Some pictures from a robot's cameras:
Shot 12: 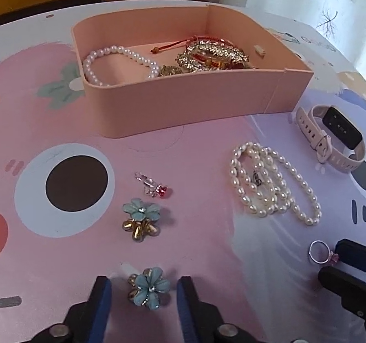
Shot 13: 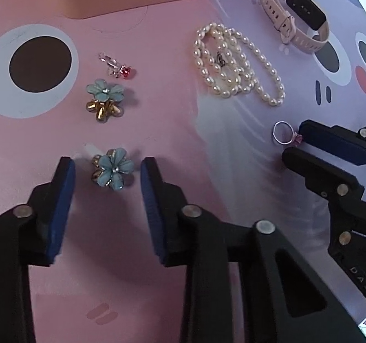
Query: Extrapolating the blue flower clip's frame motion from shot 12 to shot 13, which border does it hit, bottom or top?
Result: Top.
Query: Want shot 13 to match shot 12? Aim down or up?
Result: Up.
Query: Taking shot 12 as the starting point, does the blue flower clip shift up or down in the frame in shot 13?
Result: Up.
